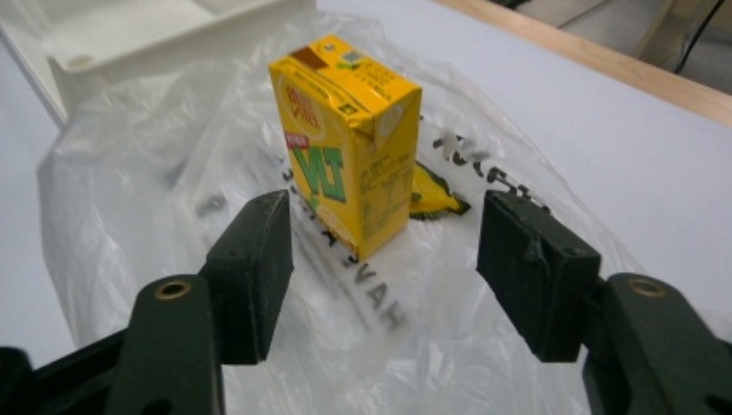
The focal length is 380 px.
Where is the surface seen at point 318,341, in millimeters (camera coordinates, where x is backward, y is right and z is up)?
(-196, -25, -70)

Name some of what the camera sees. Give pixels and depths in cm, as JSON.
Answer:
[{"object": "carton", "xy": [346, 129], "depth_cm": 15.4}, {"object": "bag", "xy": [129, 198], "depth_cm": 19.1}]

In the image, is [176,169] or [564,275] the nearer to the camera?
[564,275]

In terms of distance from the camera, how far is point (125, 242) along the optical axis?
17.0 cm

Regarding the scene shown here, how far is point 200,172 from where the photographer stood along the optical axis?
261 millimetres

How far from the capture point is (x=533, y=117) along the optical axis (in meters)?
0.316

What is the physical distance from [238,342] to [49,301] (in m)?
0.215

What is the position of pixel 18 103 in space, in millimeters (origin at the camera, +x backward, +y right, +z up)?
(-341, -317, 95)

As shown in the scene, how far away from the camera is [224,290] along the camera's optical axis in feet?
0.234

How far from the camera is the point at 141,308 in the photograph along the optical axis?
0.062 m

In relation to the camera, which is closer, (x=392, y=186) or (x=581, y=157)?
(x=392, y=186)

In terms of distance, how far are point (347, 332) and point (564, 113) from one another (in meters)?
0.259

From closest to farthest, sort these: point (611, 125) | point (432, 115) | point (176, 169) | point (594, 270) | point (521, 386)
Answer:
point (594, 270) < point (521, 386) < point (176, 169) < point (432, 115) < point (611, 125)

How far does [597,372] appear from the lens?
2.71 inches

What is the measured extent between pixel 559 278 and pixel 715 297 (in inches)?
8.61

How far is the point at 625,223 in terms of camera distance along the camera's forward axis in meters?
0.248

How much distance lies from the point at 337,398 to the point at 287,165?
0.532 feet

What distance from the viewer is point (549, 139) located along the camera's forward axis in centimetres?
29.8
